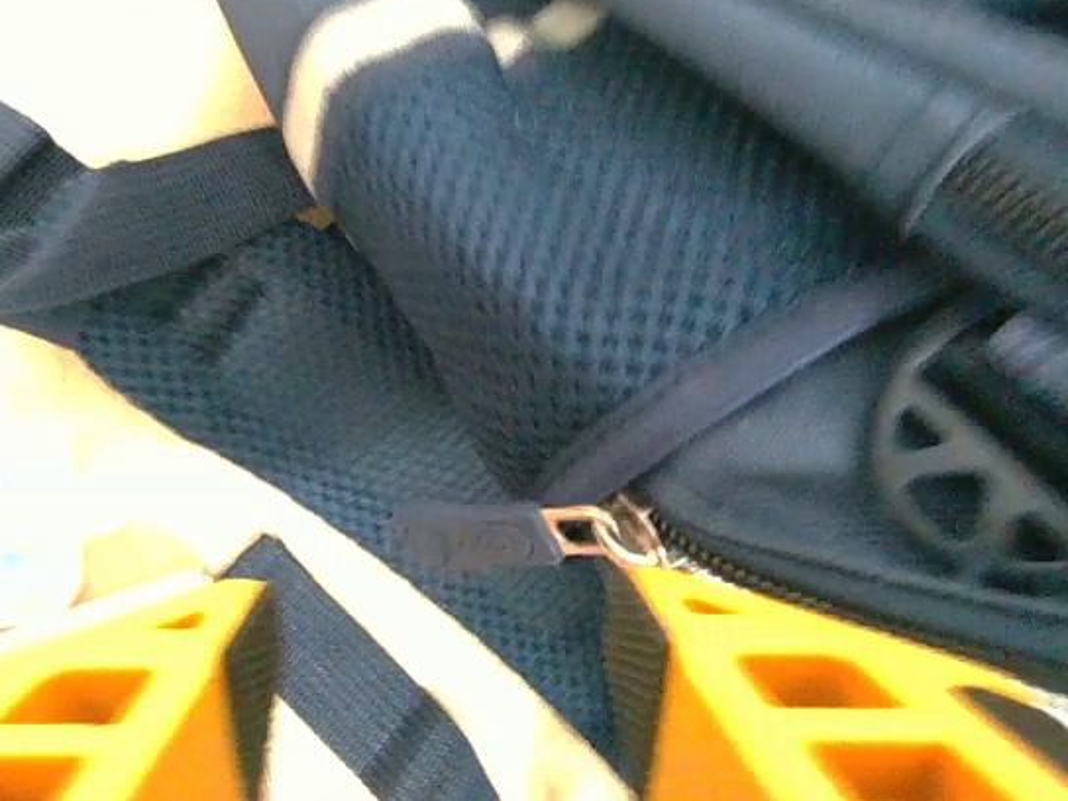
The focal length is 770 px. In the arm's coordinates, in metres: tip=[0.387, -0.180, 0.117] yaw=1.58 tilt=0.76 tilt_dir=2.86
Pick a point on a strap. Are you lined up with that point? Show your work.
Strap: pixel (83, 232)
Going straight down, the gripper lands at: (331, 569)
Gap right in the picture ≈ -0.061 m
Gap up in the picture ≈ 0.073 m
Picture right, in the arm's axes = (cos(yaw), sin(yaw)) = (cos(1.58), sin(1.58)) = (-0.009, 1.000)
Picture up, in the arm's axes = (-sin(yaw), cos(yaw)) = (-1.000, -0.009)
Move = gap right × picture right + gap up × picture up = -0.061 × (-0.009, 1.000) + 0.073 × (-1.000, -0.009) = (-0.072, -0.062) m
New position = tip + move = (0.387, -0.180) + (-0.072, -0.062) = (0.315, -0.242) m
Distance to move = √((-0.072)² + (-0.062)²) = 0.095 m
Lined up (within 0.02 m)? 0.095 ≥ 0.02, so no
